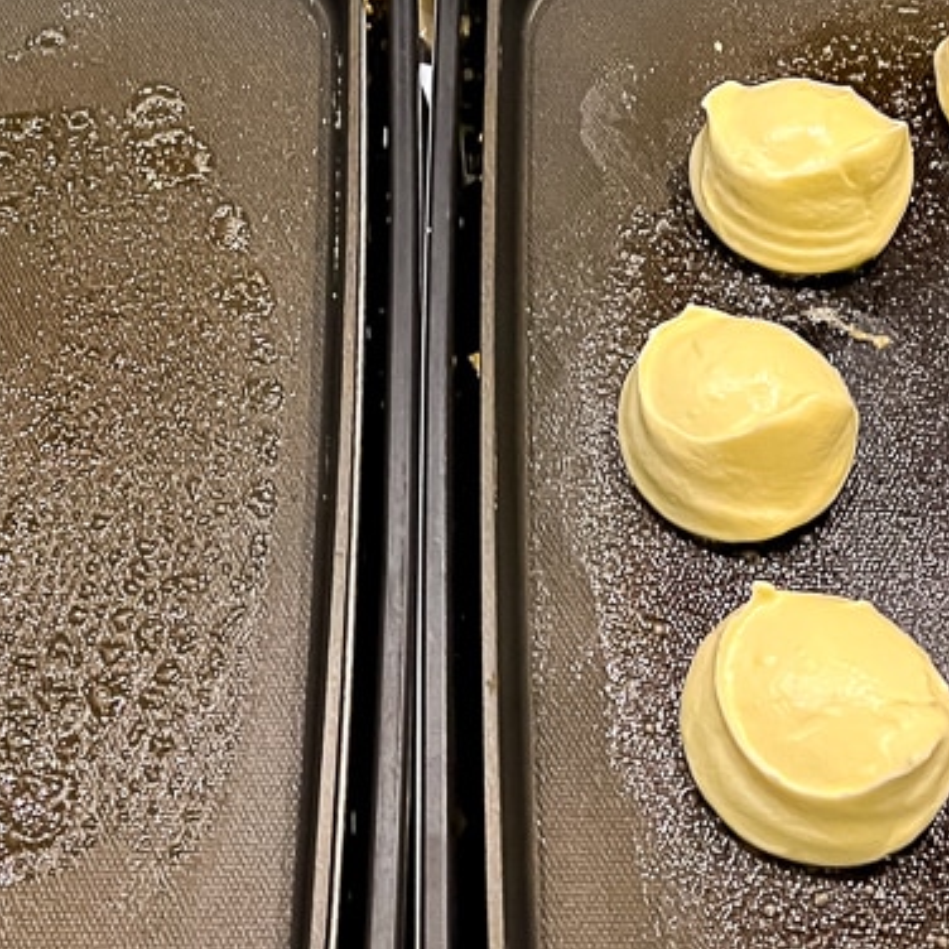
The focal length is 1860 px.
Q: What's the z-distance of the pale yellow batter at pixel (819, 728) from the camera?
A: The camera depth at the pale yellow batter at pixel (819, 728) is 20 in.
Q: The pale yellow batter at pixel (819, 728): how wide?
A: The pale yellow batter at pixel (819, 728) is approximately 3 in in width.
